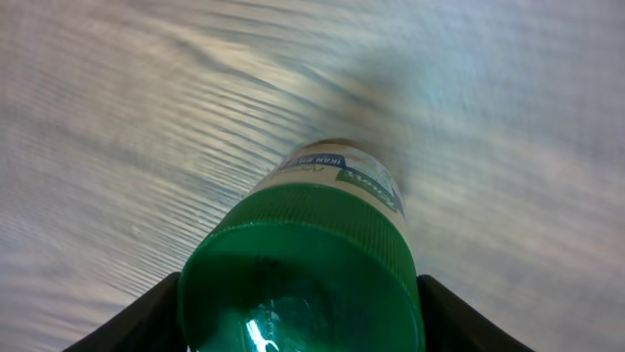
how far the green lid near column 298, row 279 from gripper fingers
1.2 in.

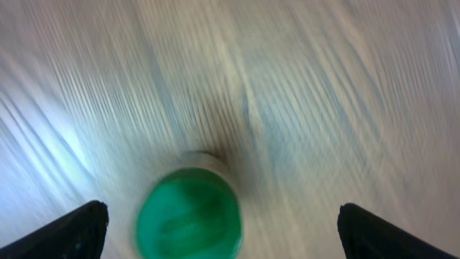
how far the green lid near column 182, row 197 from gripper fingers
2.0 in.

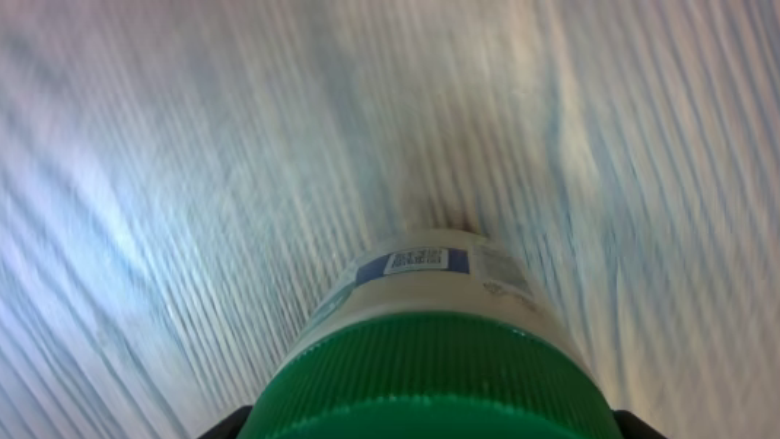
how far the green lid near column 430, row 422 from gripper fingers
1.4 in.

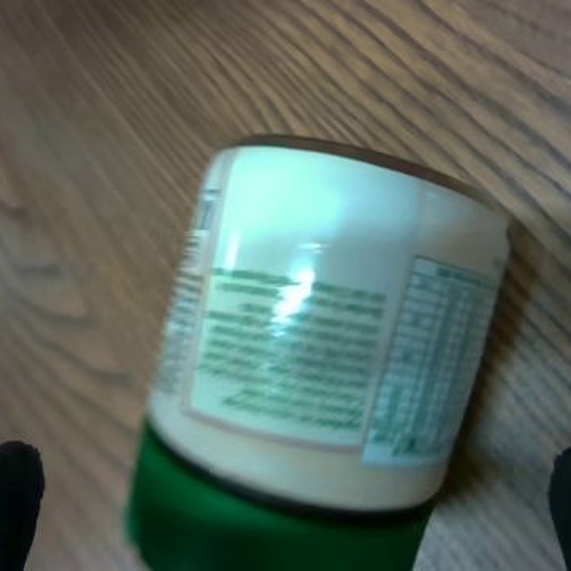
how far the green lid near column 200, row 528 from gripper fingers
0.8 in.

